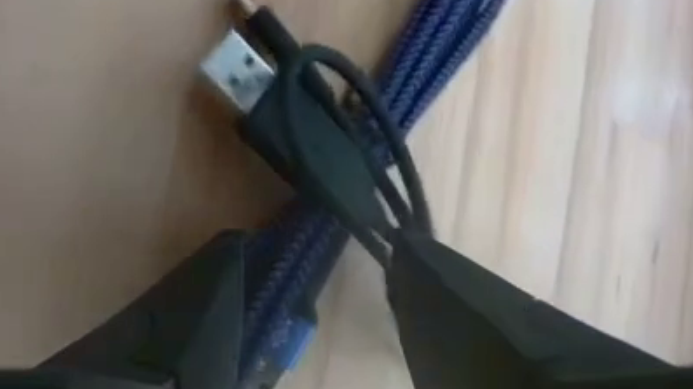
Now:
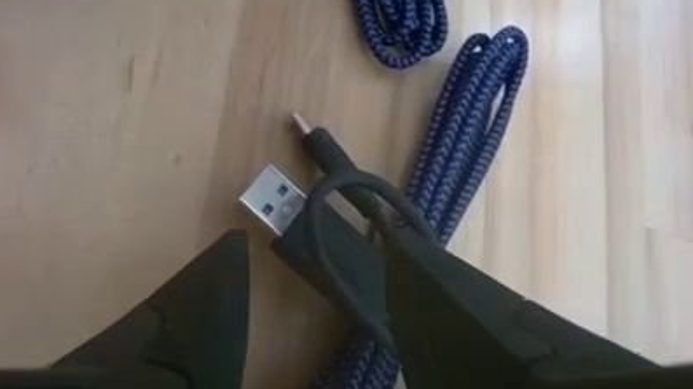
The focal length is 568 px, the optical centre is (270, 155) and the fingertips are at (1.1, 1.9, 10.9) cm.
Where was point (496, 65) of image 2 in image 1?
out of view
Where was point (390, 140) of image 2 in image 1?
out of view
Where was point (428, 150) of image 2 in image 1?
[414, 25]
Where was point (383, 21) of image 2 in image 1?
out of view
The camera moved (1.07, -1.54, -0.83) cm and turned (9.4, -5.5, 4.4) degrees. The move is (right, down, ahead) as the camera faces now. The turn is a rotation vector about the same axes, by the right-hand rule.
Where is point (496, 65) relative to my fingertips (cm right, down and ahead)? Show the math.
In image 1: out of view, so can't triangulate
Estimated depth: about 16.4 cm
Right of the camera = (x - centre x) * depth / focal length = (496 - 270) * 16.4 / 568 = 6.5 cm
Down from the camera = (y - centre y) * depth / focal length = (65 - 155) * 16.4 / 568 = -2.6 cm
Offset = (right, down, depth) - fingertips = (6.5, -2.6, 16.4) - (1.1, 1.9, 10.9) = (5.4, -4.5, 5.5) cm
Would closing now pinch that exact spot? no
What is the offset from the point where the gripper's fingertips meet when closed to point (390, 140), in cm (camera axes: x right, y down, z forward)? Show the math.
In image 1: out of view, so can't triangulate
Estimated depth: about 16.1 cm
Right of the camera = (x - centre x) * depth / focal length = (390 - 270) * 16.1 / 568 = 3.4 cm
Down from the camera = (y - centre y) * depth / focal length = (140 - 155) * 16.1 / 568 = -0.4 cm
Offset = (right, down, depth) - fingertips = (3.4, -0.4, 16.1) - (1.1, 1.9, 10.9) = (2.3, -2.3, 5.2) cm
Would closing now pinch that exact spot? no
